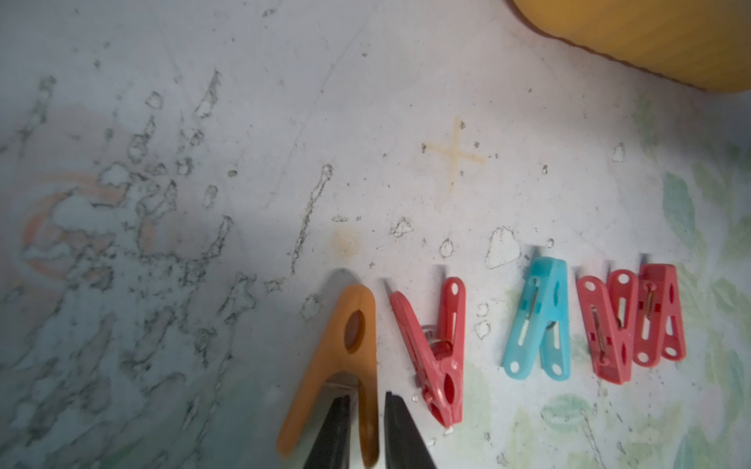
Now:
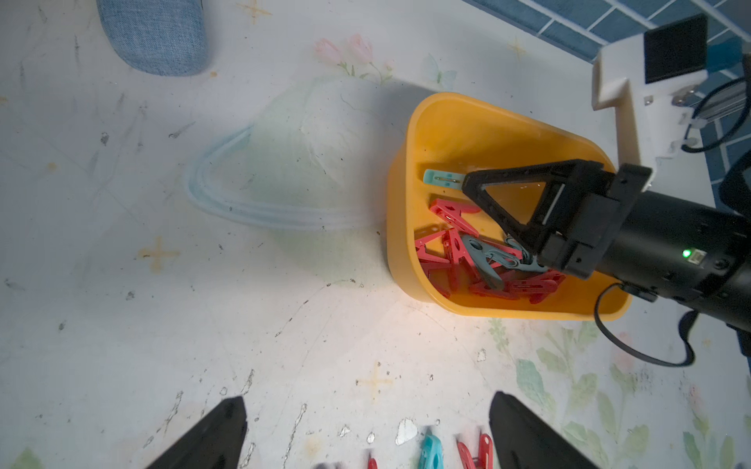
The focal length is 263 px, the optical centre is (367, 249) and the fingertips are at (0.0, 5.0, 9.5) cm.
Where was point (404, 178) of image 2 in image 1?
out of view
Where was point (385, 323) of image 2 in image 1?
[475, 54]
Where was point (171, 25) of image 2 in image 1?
out of view
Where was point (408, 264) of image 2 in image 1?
out of view
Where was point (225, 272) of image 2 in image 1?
out of view
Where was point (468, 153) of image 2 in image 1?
out of view
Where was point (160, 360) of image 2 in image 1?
out of view
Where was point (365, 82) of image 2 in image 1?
out of view
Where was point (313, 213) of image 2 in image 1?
out of view
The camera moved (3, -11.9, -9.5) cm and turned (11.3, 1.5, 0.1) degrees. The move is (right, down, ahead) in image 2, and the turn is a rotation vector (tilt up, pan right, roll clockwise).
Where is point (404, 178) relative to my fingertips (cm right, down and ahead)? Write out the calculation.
Same point in image 1: out of view, so can't triangulate
Depth: about 19.0 cm
Right of the camera: about 2.7 cm
Down from the camera: about -4.8 cm
Offset = (right, down, depth) - fingertips = (2.7, -4.8, 19.0) - (0.0, 5.0, 9.5) = (2.7, -9.8, 9.5) cm
Is that point where the fingertips would close? no
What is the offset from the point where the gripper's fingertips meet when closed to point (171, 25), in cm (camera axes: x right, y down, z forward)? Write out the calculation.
Same point in image 1: out of view, so can't triangulate
Depth: about 18.0 cm
Right of the camera: about -13.3 cm
Down from the camera: about -14.4 cm
Offset = (right, down, depth) - fingertips = (-13.3, -14.4, 18.0) - (0.0, 5.0, 9.5) = (-13.3, -19.4, 8.5) cm
Is that point where the fingertips would close? no
